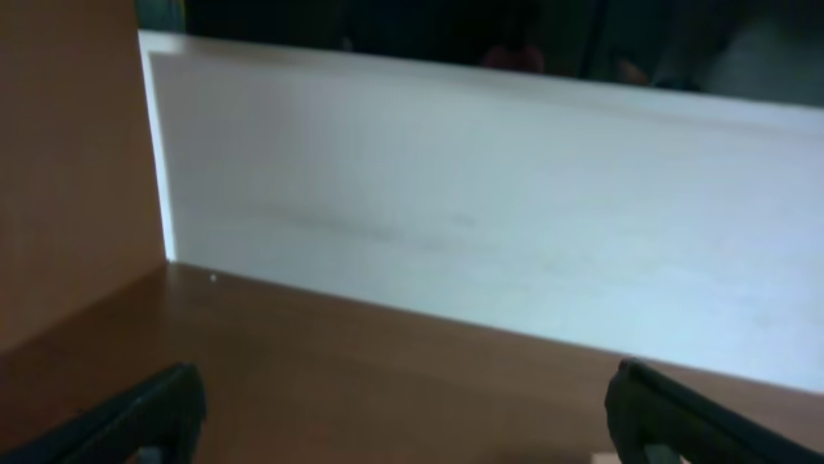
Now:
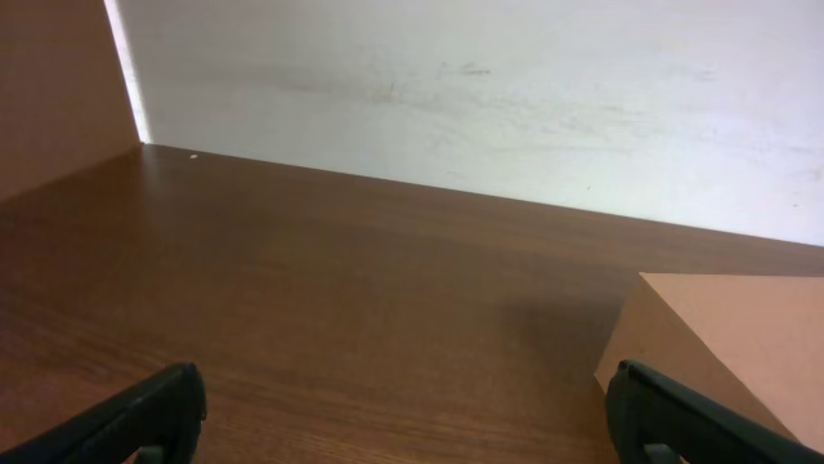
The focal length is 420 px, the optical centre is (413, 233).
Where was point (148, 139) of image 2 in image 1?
[174, 257]
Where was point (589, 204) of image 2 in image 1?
[569, 337]
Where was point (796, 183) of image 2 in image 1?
[751, 330]
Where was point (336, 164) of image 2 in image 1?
[342, 289]
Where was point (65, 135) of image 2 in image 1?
[104, 264]
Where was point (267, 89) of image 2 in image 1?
[285, 223]
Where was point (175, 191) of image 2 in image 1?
[197, 318]
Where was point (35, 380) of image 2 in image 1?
out of view
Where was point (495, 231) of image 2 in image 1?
[483, 367]
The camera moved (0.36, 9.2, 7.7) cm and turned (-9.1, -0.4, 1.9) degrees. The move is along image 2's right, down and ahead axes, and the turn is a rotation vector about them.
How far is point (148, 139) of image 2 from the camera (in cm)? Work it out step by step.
Match in image 1: (174, 257)
Lens distortion: small
Corrected for the turn = (174, 257) rotated by (9.1, 0.4, -1.9) degrees = (177, 198)
Disparity in y = 198 - 139 = 59 px
Pixels from centre = 198 - 233 = -35 px
Depth = (focal length * move down - pixels from centre * move ahead) / disparity = (420 * 9.2 - (-35) * 7.7) / 59 = (3864 - (-269.5)) / 59 = 4133.5 / 59 = 70.1 cm
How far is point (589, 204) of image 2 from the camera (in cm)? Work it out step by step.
Match in image 1: (569, 337)
Lens distortion: small
Corrected for the turn = (569, 337) rotated by (9.1, 0.4, -1.9) degrees = (571, 263)
Disparity in y = 263 - 204 = 59 px
Pixels from centre = 263 - 233 = 30 px
Depth = (focal length * move down - pixels from centre * move ahead) / disparity = (420 * 9.2 - 30 * 7.7) / 59 = (3864 - 231) / 59 = 3633 / 59 = 61.6 cm
